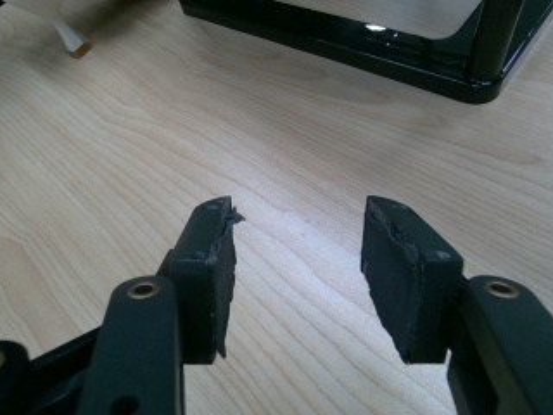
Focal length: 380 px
The surface at (40, 284) vs the surface at (244, 395), which is nearer the lens? the surface at (244, 395)
Which has more distance from the camera: the surface at (132, 210) or the surface at (61, 332)? the surface at (132, 210)
Which is the more distant of the surface at (424, 242) and the surface at (30, 35)? the surface at (30, 35)
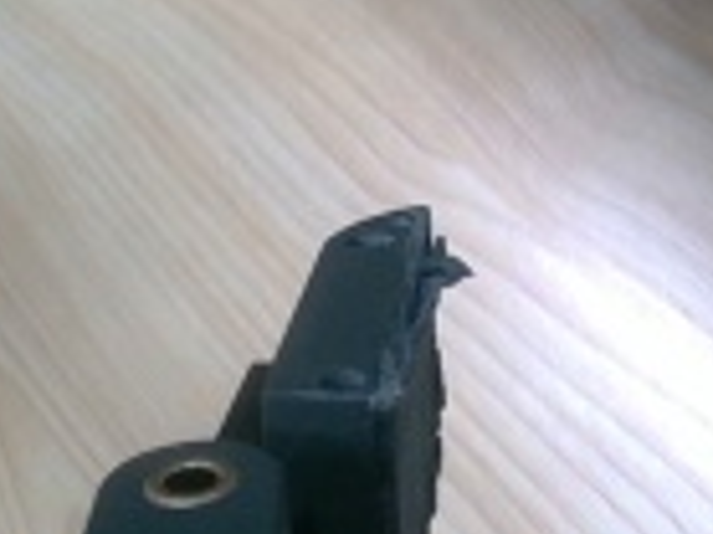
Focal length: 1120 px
The surface at (479, 392) vs the surface at (356, 53), which is nearer the lens? the surface at (479, 392)
Which has more distance from the camera: the surface at (64, 480) or the surface at (459, 526)? the surface at (64, 480)
Which is the more distant of the surface at (679, 382) and the surface at (166, 213)? the surface at (166, 213)
